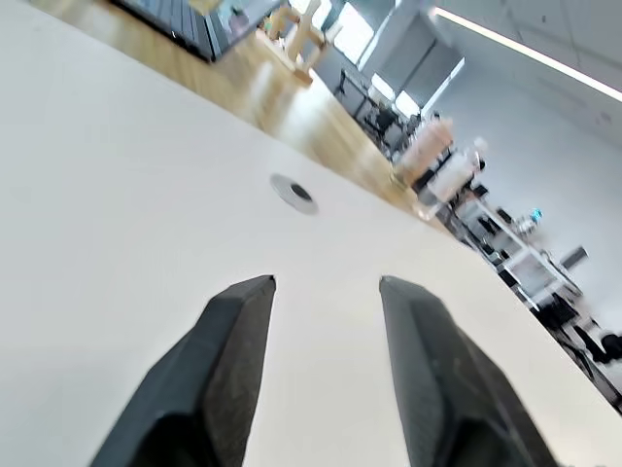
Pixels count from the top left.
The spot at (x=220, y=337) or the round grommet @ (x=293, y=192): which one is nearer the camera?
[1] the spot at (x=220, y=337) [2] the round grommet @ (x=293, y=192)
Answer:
1
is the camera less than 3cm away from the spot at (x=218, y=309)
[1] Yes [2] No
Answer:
2
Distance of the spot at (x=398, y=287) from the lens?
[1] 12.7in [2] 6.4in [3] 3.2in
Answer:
3
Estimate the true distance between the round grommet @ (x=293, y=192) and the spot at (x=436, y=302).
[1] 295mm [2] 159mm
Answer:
1
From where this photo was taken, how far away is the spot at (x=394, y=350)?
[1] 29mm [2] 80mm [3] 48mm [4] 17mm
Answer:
2
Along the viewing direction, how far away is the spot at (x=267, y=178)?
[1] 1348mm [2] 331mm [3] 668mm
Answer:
2
